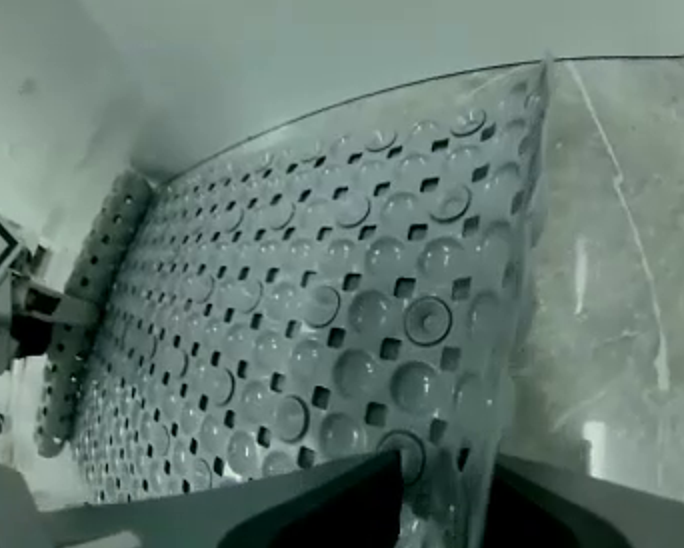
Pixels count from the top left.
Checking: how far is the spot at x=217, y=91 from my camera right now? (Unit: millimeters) Looks like 269 millimeters.
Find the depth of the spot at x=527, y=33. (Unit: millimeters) 145 millimeters from the camera.
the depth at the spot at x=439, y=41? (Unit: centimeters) Close to 18 centimeters.
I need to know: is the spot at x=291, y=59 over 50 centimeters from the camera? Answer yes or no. no
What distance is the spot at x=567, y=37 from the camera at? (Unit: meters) Depth: 0.13 meters.
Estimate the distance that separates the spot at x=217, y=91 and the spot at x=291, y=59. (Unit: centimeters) I get 9 centimeters.
